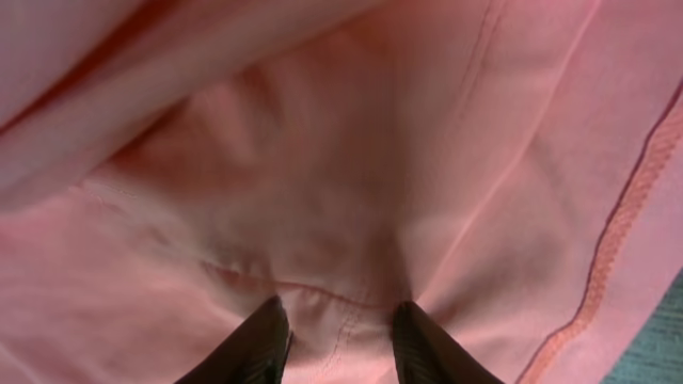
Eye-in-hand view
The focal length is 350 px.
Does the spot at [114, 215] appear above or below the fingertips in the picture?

In the picture, the spot at [114, 215] is above the fingertips.

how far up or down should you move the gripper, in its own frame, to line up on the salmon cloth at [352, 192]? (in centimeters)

You'd move 3.5cm up.

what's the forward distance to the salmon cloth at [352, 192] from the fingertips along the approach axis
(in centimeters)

Around 0.7cm to go.

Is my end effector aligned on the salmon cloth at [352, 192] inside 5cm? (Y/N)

Y

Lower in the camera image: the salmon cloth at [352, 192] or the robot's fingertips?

The robot's fingertips are lower in the camera image.

